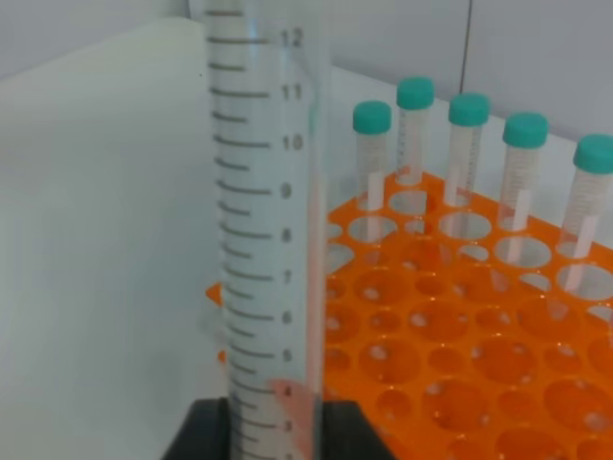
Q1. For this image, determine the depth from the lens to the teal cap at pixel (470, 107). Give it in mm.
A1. 362 mm

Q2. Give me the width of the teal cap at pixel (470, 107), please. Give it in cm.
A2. 2.0 cm

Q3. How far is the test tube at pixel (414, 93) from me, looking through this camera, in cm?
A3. 38.4 cm

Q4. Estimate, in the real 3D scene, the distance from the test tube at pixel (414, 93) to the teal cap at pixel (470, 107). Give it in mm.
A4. 35 mm

